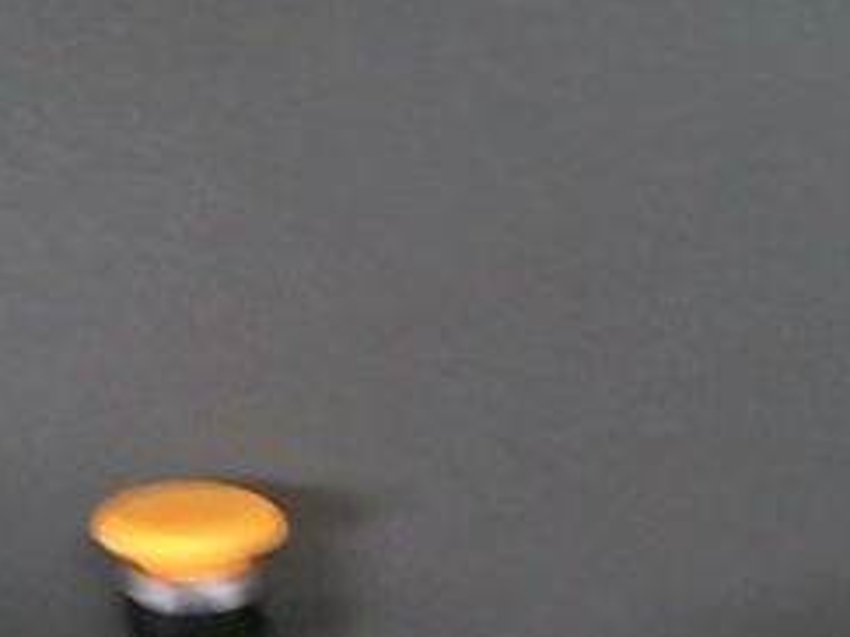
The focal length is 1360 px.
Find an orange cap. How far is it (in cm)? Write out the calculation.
Position in the image: (183, 530)
Edges: (92, 532), (288, 532)
Size in the image = 288 - 92 = 196 px
Physical size ≈ 4.1 cm
Distance = focal length × physical size / size in the image = 1360 × 4.1 / 196 = 28.4 cm
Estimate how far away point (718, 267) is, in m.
0.29
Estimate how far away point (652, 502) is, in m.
0.30
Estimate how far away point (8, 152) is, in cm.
30.0
